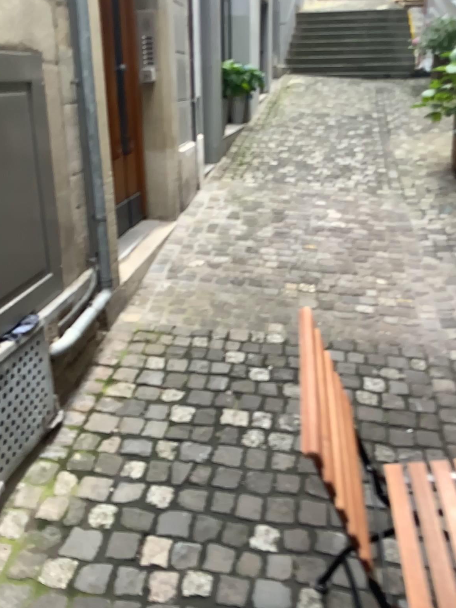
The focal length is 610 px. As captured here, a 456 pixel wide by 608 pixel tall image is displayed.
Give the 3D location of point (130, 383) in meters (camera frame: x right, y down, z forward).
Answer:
(-0.39, 0.32, 2.50)

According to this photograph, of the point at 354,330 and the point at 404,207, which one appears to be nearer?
the point at 354,330

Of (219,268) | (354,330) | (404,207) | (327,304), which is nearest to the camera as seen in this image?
(354,330)

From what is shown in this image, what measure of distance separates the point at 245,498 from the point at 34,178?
126 cm

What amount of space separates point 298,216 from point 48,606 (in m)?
3.29

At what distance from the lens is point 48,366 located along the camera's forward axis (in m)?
2.18

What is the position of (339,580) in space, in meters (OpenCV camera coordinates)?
(0.31, 0.76, 1.71)

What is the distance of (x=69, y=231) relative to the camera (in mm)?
2410

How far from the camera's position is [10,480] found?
195 centimetres

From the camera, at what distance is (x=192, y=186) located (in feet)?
14.8

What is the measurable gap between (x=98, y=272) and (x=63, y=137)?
647 mm

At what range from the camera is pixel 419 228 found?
13.8ft

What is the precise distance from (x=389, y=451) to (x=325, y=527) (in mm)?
421

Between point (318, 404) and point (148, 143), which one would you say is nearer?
point (318, 404)

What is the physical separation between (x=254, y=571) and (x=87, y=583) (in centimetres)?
45

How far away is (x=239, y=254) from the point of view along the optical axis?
3760 mm

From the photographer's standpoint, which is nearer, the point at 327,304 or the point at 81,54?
the point at 81,54

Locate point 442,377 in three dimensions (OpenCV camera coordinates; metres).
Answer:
(0.90, 0.31, 2.57)

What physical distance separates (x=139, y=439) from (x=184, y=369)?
1.54 feet

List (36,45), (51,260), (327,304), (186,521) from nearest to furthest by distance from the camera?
1. (186,521)
2. (36,45)
3. (51,260)
4. (327,304)

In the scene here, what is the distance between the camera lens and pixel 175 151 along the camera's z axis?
13.6 ft

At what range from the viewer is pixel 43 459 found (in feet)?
6.83

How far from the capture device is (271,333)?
9.43ft
